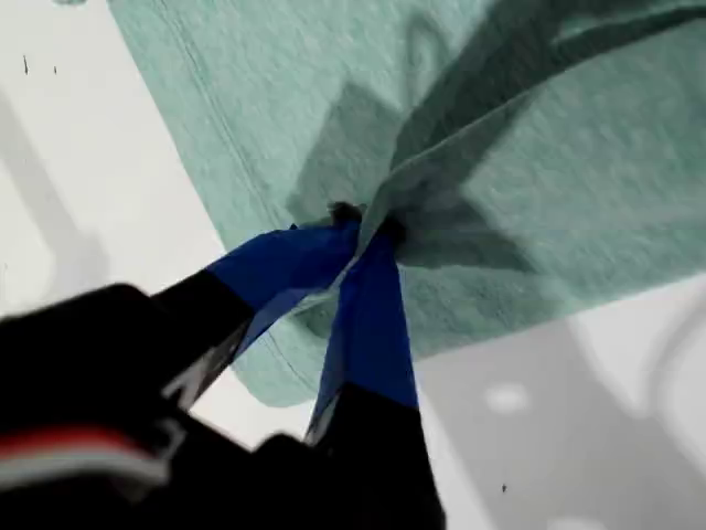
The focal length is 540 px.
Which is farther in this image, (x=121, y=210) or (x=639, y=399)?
(x=121, y=210)

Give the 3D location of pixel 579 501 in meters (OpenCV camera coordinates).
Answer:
(0.061, 0.063, 0.146)

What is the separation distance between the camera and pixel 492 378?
14.7 centimetres

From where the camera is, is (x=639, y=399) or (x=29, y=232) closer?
(x=639, y=399)

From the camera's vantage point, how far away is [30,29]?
8.56 inches

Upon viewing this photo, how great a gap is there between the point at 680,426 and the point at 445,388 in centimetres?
5.8

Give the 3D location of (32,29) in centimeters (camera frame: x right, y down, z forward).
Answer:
(-12.6, -9.4, 21.6)

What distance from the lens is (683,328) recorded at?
0.116 m

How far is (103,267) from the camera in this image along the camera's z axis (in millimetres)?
254

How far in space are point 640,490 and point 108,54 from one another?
0.212m

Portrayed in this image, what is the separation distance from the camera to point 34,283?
0.987 ft

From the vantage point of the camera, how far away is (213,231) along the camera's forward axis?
0.195 m

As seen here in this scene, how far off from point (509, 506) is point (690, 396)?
0.208 feet

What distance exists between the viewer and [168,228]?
0.694ft

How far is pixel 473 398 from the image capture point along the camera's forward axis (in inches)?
6.02

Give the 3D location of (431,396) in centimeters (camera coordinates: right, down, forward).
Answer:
(2.5, 3.9, 16.1)

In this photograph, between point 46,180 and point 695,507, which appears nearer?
point 695,507

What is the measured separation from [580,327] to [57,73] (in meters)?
0.213

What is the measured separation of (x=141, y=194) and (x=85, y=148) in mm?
36

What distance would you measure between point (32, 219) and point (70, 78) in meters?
0.097

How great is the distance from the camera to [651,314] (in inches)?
4.65
